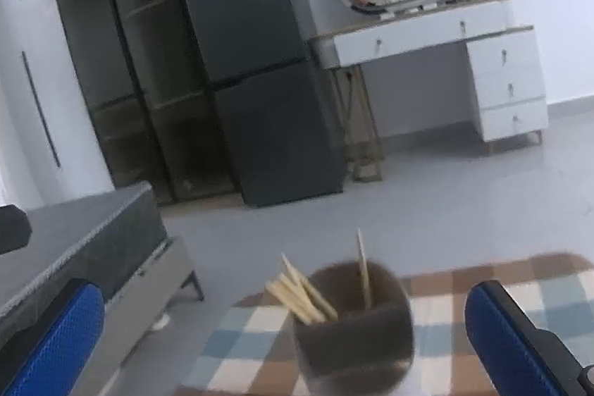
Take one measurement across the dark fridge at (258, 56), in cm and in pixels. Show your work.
Physical size: about 48.0 cm
Edge pixels: (206, 71), (307, 43)
Size in the image = sqrt((307 - 206)^2 + (71 - 43)^2) = 105 px
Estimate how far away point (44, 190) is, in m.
2.579
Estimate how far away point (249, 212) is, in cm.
210.6
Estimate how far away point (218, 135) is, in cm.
216.6
